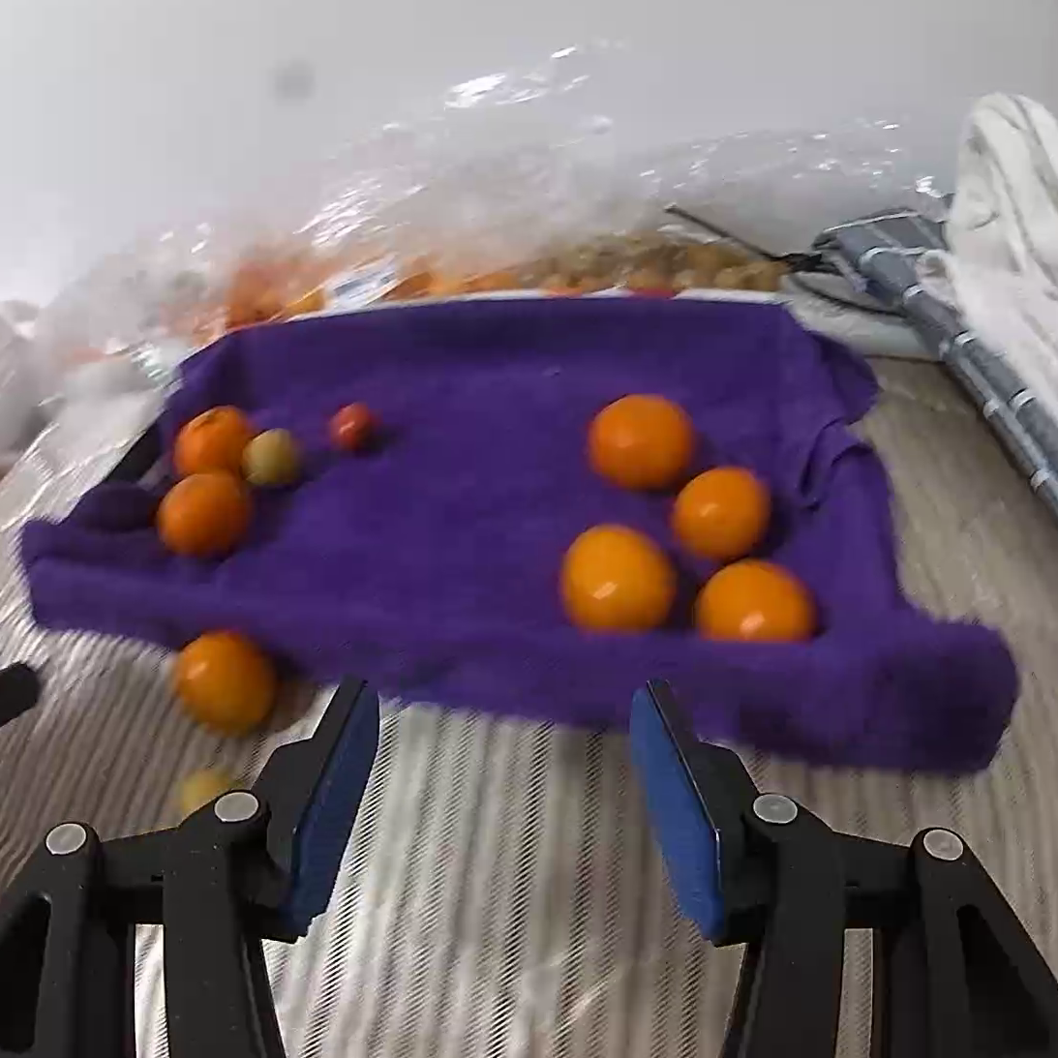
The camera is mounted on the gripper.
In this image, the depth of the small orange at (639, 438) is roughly 21.2 cm.
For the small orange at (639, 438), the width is 4.0 cm.
